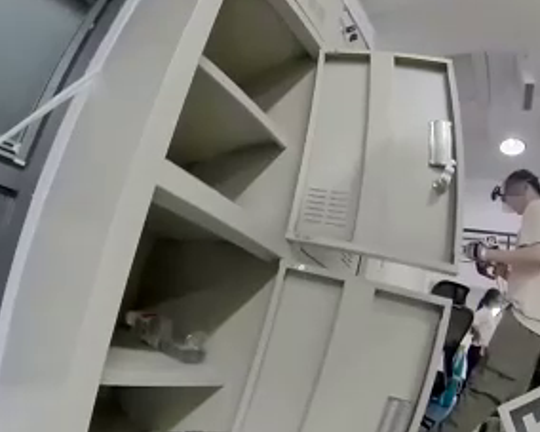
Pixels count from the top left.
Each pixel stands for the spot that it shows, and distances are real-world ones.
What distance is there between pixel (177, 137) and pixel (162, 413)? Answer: about 59.4 centimeters
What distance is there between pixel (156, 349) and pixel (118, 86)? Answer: about 45.9 centimeters
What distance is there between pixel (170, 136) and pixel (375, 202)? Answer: about 32.5 centimeters
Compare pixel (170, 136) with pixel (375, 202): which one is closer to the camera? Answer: pixel (170, 136)
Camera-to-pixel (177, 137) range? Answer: about 61.6 centimeters
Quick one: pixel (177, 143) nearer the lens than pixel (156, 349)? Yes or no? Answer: no
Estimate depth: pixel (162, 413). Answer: about 45.4 centimeters
